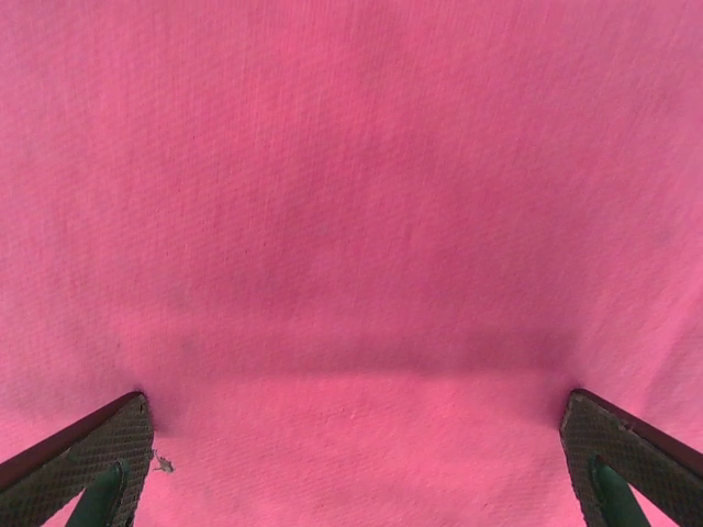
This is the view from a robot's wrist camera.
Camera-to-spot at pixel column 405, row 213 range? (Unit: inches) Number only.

3

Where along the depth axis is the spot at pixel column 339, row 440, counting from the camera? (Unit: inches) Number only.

4

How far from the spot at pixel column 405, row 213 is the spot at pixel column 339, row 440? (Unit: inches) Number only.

2

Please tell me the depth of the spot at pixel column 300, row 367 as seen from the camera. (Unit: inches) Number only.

4

